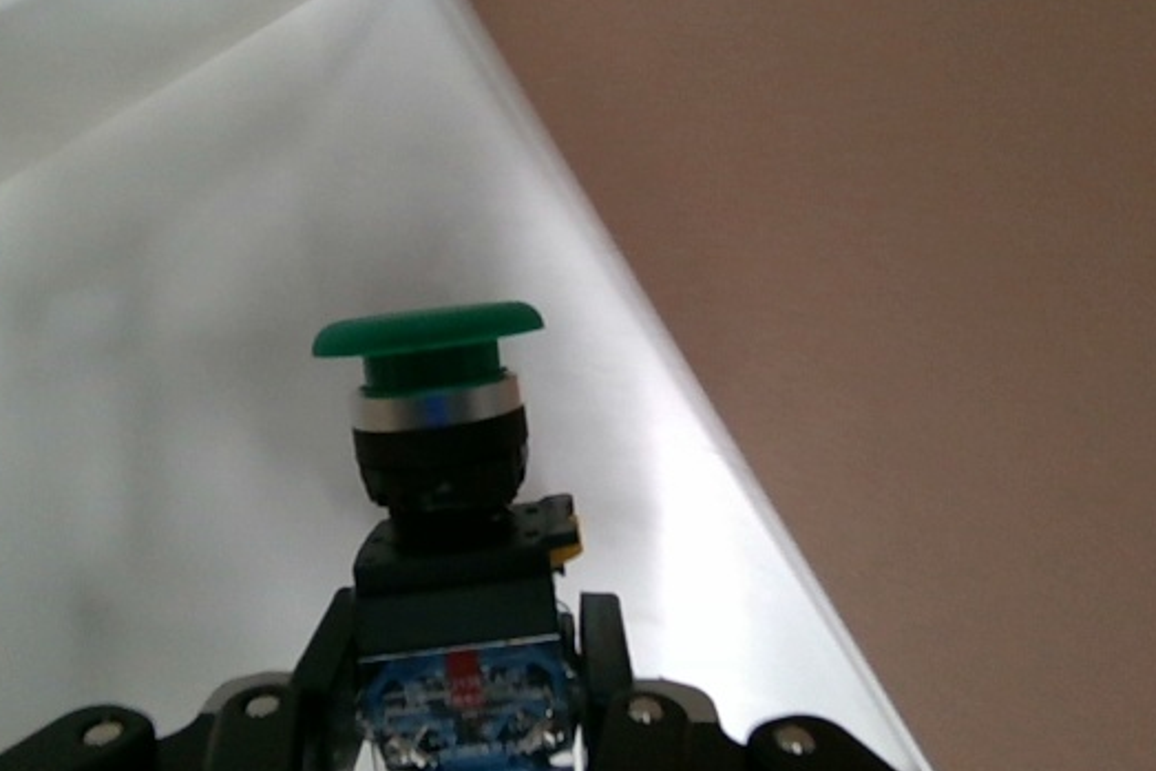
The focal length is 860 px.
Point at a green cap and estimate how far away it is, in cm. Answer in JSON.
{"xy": [432, 350], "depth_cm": 13.7}
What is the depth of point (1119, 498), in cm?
22.2
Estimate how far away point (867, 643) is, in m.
0.218
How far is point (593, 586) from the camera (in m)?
0.209
